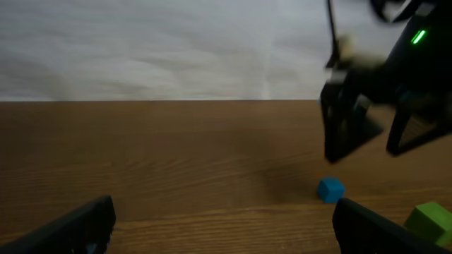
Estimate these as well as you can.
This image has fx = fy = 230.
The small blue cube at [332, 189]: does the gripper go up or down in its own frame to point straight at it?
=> To aim directly at the small blue cube at [332, 189], the end effector must shift, in its own frame, down.
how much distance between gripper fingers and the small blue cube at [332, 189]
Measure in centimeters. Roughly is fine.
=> The straight-line distance between the gripper tips and the small blue cube at [332, 189] is 29 centimeters.
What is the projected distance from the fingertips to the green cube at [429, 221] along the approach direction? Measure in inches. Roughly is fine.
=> Moving straight along its axis, the tool tip reaches the level of the green cube at [429, 221] after 4 inches.
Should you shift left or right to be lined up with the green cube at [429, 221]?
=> The lateral correction needed for the green cube at [429, 221] is to the right.
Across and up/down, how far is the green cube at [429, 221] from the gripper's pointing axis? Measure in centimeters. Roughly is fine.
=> In the gripper frame, pointing the fingers straight at the green cube at [429, 221] calls for a shift of 19 centimeters right and 10 centimeters down.
